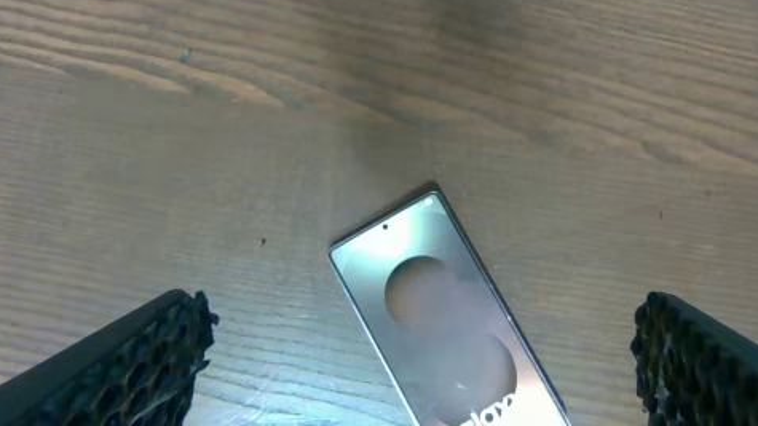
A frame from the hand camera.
Test item: indicate whether the phone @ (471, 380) is located left or right of the gripper.
Right

Should the gripper go up or down in the onboard camera view so it's aimed squarely at the phone?
Down

How far does the phone lie from the point of view of this shot?
30.9 centimeters

